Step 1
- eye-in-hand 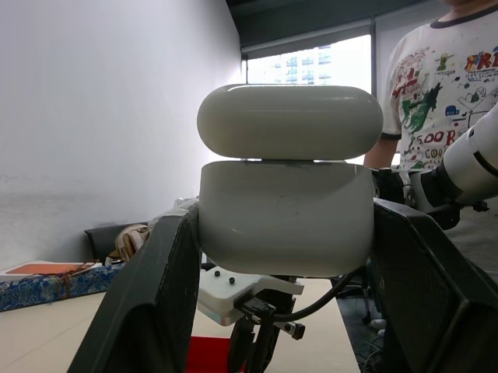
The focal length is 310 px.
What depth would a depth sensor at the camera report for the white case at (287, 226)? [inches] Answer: 3.4 inches
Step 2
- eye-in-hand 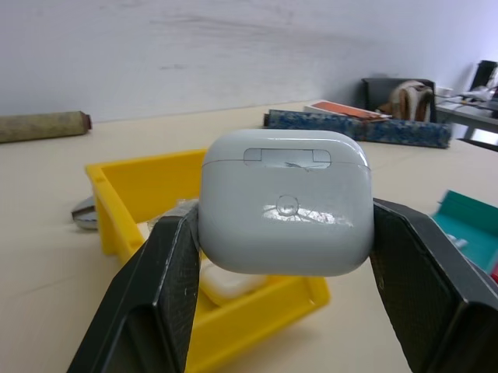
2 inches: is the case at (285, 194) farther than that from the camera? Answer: yes
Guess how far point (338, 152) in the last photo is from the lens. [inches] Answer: 3.7 inches
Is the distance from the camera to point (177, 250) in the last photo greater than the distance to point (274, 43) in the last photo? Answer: no
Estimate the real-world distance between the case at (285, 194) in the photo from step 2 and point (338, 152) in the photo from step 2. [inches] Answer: 0.9 inches
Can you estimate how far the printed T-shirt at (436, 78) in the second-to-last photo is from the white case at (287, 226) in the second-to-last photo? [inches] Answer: 31.9 inches
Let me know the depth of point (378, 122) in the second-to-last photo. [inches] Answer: 3.2 inches
